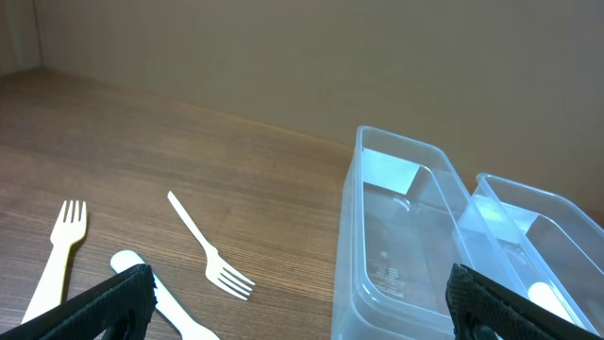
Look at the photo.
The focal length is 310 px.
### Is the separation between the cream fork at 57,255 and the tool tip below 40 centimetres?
yes

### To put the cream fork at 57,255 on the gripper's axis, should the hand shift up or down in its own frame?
down

